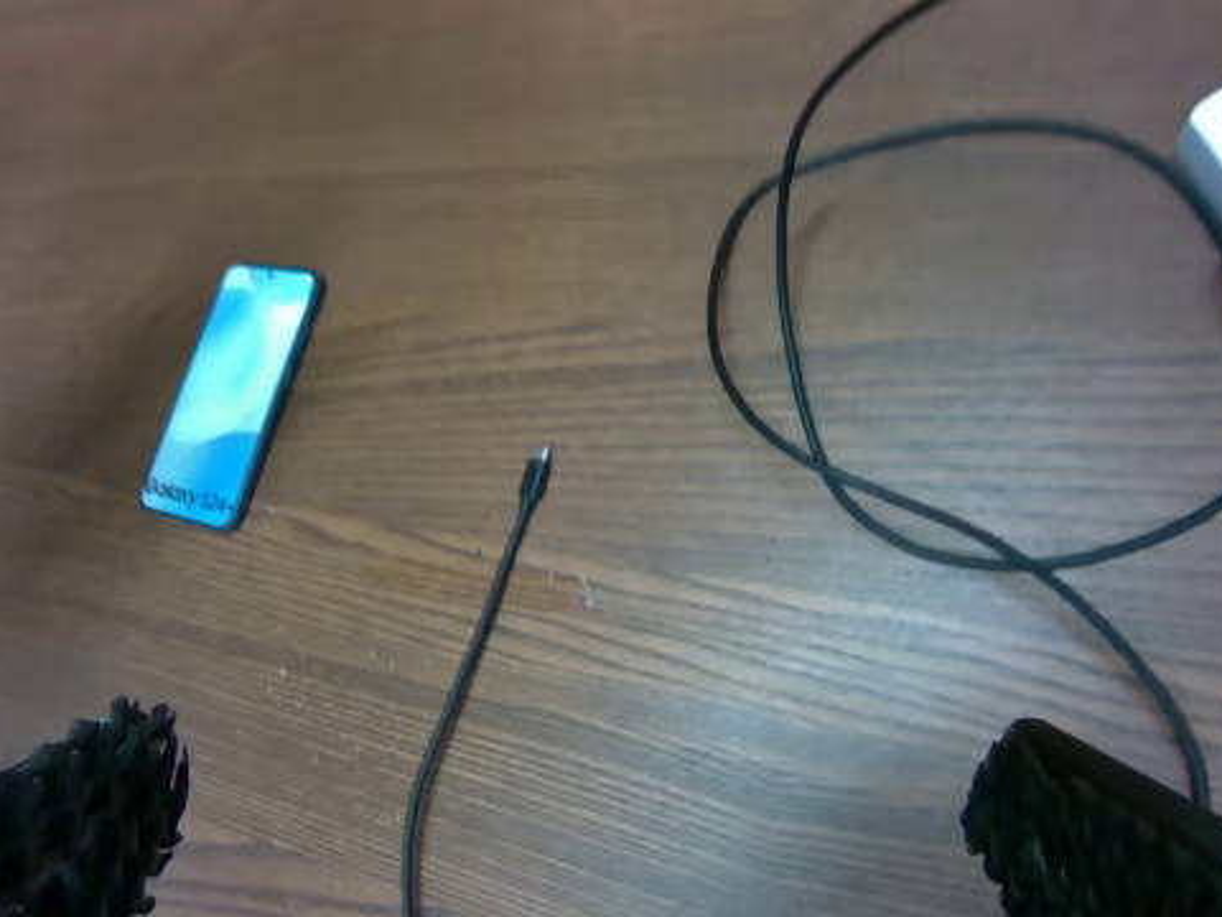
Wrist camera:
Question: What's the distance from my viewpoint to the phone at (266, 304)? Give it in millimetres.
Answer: 492 mm

